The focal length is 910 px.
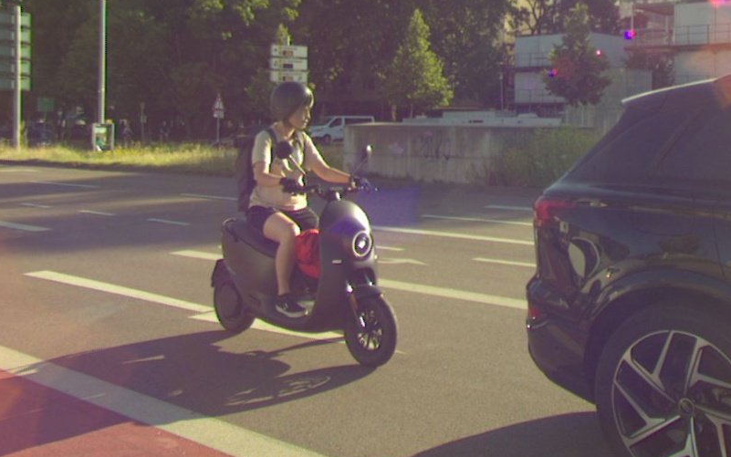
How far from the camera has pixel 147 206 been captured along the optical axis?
15.7 m

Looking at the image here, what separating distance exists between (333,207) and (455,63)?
74147 millimetres

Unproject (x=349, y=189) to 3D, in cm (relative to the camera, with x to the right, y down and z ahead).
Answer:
(-9, -25, 574)

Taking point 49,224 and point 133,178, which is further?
point 133,178

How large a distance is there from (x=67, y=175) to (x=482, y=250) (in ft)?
57.9

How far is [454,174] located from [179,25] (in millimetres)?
52031

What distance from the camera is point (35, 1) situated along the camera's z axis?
75396 mm

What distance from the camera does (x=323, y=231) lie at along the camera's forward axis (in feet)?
19.7

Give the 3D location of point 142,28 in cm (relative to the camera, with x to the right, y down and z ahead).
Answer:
(-1417, -1249, 5873)

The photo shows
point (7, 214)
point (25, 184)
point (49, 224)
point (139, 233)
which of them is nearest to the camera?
point (139, 233)

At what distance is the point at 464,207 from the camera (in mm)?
14099

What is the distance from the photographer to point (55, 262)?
10044mm

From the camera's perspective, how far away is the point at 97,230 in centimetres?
1273

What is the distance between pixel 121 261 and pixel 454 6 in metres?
70.2

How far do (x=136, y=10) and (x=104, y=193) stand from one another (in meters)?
48.3

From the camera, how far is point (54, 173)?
84.6 ft

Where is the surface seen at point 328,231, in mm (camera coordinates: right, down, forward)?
(-226, 8, 6039)

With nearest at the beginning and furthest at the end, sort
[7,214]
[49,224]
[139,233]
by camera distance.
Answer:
[139,233] < [49,224] < [7,214]

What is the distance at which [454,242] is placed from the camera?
415 inches

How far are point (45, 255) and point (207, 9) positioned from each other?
169 feet

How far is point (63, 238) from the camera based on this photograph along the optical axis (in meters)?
11.9

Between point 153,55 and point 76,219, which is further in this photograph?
point 153,55

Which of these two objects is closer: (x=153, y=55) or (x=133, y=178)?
(x=133, y=178)
